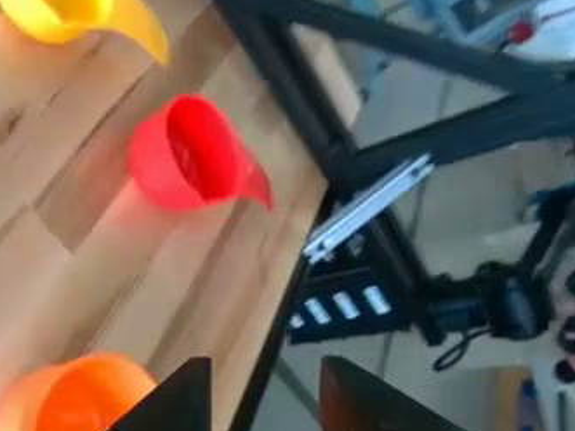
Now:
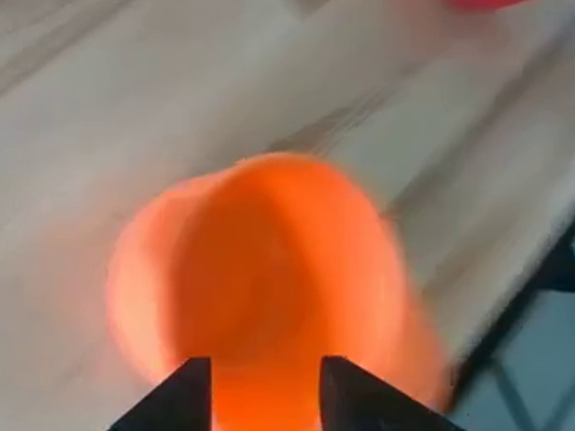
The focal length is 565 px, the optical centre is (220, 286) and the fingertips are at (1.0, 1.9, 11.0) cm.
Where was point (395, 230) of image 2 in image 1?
[156, 377]
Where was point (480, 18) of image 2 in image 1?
[183, 213]
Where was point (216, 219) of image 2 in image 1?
[49, 398]
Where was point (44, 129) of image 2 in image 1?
out of view
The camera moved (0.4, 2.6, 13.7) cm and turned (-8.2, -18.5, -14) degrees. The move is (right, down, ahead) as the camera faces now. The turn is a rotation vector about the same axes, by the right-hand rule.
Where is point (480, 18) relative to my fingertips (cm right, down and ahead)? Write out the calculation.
Same point in image 1: (183, 213)
Lens distortion: small
With the camera's turn undone = (183, 213) rotated by (8.2, 18.5, 14) degrees = (400, 140)
Disparity in y = 140 - 18 = 122 px
Pixels from centre = 140 - 286 = -146 px
Depth = (focal length * move down - pixels from centre * move ahead) / disparity = (565 * 2.6 - (-146) * 13.7) / 122 = (1469 - (-2000.2)) / 122 = 3469.2 / 122 = 28.4 cm
Right of the camera ≈ 13.2 cm
Down from the camera ≈ -13.7 cm
Offset = (right, down, depth) - fingertips = (13.2, -13.7, 28.4) - (1.0, 1.9, 11.0) = (12.2, -15.6, 17.4) cm
Between the fingers? no
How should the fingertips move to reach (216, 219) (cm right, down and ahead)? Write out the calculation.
Same point in image 1: (49, 398)
Lens distortion: small
With the camera's turn undone = (49, 398) rotated by (8.2, 18.5, 14) degrees = (225, 292)
Disparity in y = 292 - 219 = 73 px
Pixels from centre = 292 - 286 = 6 px
Depth = (focal length * move down - pixels from centre * move ahead) / disparity = (565 * 2.6 - 6 * 13.7) / 73 = (1469 - 82.2) / 73 = 1386.8 / 73 = 19.0 cm
Right of the camera = (x - centre x) * depth / focal length = (216 - 220) * 19.0 / 565 = -0.1 cm
Down from the camera = (y - centre y) * depth / focal length = (219 - 286) * 19.0 / 565 = -2.3 cm
Offset = (right, down, depth) - fingertips = (-0.1, -2.3, 19.0) - (1.0, 1.9, 11.0) = (-1.1, -4.2, 8.0) cm
Between the fingers? no
